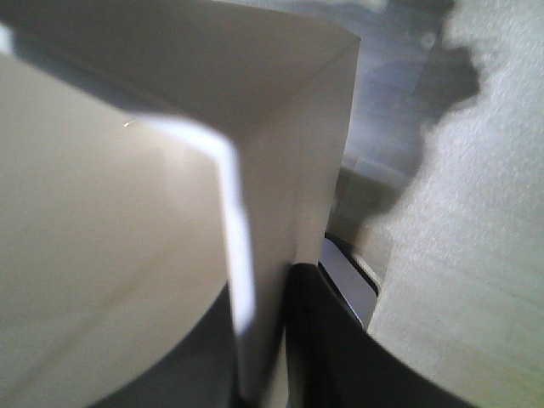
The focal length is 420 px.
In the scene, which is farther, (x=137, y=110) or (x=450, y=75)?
(x=450, y=75)

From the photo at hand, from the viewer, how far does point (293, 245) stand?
137mm

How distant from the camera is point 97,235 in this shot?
1.132 ft

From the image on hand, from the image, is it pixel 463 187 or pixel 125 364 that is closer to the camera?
pixel 125 364

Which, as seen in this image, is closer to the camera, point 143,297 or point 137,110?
point 137,110

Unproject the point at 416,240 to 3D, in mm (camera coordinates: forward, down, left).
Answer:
(783, 93, -270)

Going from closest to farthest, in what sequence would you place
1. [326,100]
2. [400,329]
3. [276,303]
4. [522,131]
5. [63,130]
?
[276,303] → [326,100] → [63,130] → [522,131] → [400,329]

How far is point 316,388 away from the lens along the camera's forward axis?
0.077m

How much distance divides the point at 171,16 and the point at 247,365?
0.338 feet

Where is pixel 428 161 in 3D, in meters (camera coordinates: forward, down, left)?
(0.745, -0.053, -0.278)

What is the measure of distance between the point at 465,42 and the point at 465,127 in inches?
5.43

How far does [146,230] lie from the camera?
0.354 metres

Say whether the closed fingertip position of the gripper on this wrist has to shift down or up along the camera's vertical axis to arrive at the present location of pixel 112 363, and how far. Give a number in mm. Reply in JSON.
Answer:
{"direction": "down", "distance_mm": 67}

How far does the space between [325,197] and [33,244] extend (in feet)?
0.740

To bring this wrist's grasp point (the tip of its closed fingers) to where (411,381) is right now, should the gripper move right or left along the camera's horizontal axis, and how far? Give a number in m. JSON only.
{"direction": "right", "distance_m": 0.022}

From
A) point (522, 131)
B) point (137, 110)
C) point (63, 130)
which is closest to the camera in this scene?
point (137, 110)

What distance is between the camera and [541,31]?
0.672m

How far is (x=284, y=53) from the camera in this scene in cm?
14.3

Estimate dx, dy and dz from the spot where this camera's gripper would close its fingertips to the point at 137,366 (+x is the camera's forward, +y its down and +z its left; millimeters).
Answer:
(120, 70, 77)

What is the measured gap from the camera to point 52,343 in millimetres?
242

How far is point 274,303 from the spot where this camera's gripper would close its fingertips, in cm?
1.4

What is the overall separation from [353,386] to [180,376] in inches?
1.05

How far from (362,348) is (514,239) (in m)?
0.751

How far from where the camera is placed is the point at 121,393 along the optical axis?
0.061 meters

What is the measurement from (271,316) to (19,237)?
284mm

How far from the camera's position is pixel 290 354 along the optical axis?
0.113 meters

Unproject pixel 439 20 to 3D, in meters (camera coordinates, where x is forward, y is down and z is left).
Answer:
(0.682, -0.275, -0.271)
